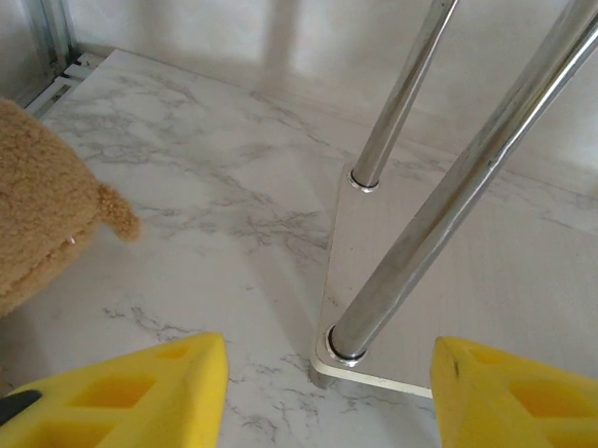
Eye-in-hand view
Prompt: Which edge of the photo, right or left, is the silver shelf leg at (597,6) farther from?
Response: Left.

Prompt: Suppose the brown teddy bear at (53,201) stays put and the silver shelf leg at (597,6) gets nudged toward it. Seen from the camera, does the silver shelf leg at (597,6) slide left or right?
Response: Left.

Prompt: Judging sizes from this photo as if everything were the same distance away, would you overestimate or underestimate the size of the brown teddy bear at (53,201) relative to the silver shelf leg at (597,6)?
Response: Underestimate.

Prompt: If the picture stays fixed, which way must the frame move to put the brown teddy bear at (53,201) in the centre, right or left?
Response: Left.

